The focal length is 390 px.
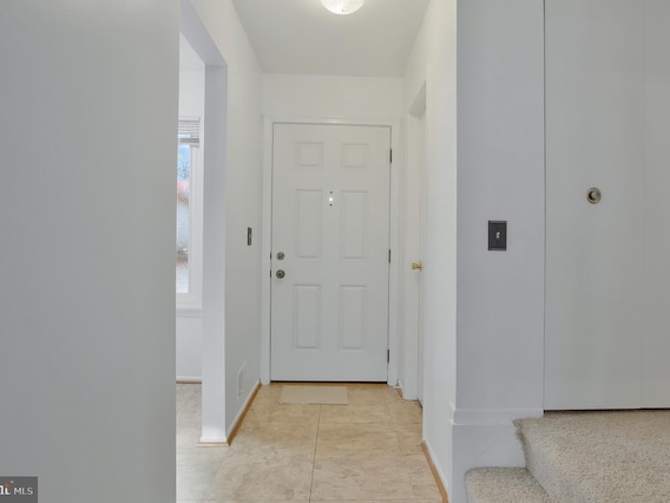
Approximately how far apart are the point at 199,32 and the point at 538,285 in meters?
1.80

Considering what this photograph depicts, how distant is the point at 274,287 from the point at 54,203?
2294 millimetres

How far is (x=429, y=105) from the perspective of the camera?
210 cm

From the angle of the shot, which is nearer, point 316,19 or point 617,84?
point 617,84

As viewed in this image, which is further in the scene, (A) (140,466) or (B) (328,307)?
(B) (328,307)

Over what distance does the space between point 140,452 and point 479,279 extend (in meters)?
1.30

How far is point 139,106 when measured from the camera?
1.12 m

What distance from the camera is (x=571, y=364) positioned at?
158 cm

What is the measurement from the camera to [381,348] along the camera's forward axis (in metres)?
3.08

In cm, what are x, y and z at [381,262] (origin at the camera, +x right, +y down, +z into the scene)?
(37, 9, 308)

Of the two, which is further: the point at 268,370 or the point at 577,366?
the point at 268,370

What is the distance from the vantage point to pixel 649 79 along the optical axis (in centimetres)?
160

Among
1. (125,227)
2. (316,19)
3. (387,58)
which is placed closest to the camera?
(125,227)

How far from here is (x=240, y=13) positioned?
7.43 feet

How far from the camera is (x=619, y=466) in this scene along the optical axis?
1.23m

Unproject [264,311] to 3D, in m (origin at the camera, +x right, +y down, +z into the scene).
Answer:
(-0.54, 0.46, 3.01)

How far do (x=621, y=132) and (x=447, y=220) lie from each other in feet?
2.52

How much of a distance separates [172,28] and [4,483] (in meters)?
1.34

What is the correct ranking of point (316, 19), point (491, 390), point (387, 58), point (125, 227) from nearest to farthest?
1. point (125, 227)
2. point (491, 390)
3. point (316, 19)
4. point (387, 58)

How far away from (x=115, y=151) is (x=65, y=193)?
23 cm

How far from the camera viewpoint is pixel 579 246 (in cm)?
159

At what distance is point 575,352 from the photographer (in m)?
1.58

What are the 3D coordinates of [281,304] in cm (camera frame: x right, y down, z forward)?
(-42, 41, 305)
